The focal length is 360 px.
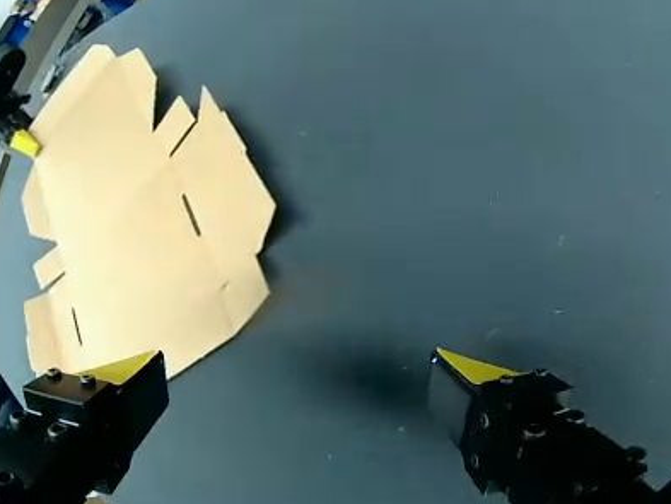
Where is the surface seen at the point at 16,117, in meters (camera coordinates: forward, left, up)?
(0.328, 0.444, 0.185)

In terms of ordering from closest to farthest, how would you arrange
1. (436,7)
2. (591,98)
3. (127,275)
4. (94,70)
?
(591,98), (436,7), (127,275), (94,70)

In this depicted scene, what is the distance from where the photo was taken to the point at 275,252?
0.750ft

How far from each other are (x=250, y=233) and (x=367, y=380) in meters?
0.121

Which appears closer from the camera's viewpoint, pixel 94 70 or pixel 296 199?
pixel 296 199

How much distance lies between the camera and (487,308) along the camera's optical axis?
174 mm

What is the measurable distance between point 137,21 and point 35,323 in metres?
0.483

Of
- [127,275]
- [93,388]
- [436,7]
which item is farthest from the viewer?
[127,275]

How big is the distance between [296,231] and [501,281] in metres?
0.127

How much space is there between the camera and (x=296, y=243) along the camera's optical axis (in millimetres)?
225

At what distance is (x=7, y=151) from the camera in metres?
0.944

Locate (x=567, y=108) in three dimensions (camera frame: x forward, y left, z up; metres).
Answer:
(0.175, -0.145, 0.084)

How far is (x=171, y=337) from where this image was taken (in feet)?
0.803

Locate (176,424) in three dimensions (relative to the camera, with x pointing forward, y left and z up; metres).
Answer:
(0.228, 0.115, -0.131)

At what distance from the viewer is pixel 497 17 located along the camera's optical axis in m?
0.203

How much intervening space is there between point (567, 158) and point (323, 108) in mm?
166

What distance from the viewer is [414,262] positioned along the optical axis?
0.638 feet

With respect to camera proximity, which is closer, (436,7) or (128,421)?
(128,421)

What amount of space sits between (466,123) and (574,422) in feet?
0.593

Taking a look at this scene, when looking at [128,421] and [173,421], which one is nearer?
[128,421]

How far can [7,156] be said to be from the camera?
37.89 inches

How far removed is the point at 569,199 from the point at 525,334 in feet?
0.252

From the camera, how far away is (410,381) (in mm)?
181
